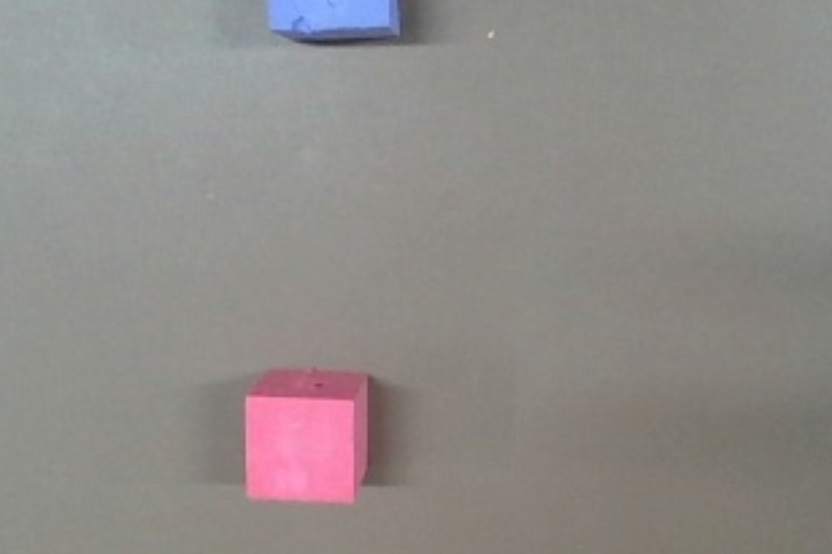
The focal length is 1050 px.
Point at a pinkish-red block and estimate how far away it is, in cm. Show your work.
Pixel: (303, 412)
Edges: (306, 371), (306, 501)
Size in the image = 501 - 371 = 130 px
Real size ≈ 7.4 cm
Distance from the camera = focal length × real size / size in the image = 1050 × 7.4 / 130 = 59.8 cm
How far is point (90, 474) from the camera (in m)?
0.638
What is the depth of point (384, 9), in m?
0.523
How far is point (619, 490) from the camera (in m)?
0.634
